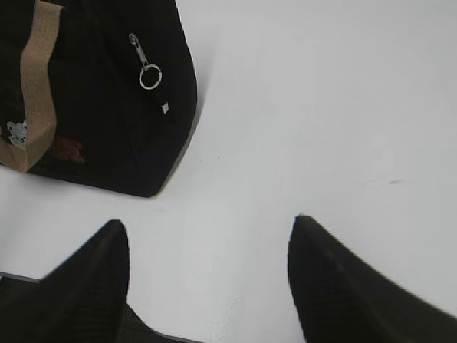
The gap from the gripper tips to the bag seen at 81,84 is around 9in.
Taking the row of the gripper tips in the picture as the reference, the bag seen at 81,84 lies above it.
